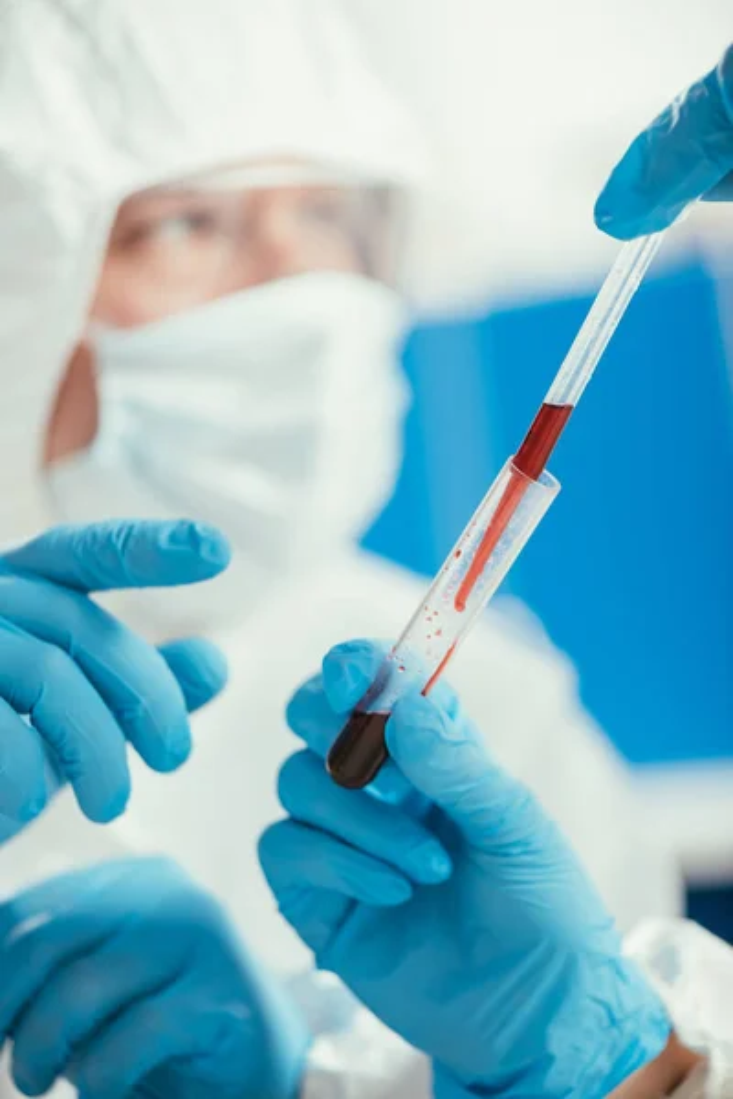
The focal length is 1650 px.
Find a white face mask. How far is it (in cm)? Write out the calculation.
Pixel: (248, 427)
Edges: (65, 519), (402, 325)
Span in the image = √((402 - 65)² + (519 - 325)²) = 389 px
True span ≈ 16.0 cm
Distance = focal length · true span / span in the image = 1650 · 16.0 / 389 = 67.9 cm
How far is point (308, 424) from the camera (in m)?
0.677
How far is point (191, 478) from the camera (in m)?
0.666
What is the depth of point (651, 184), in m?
0.396
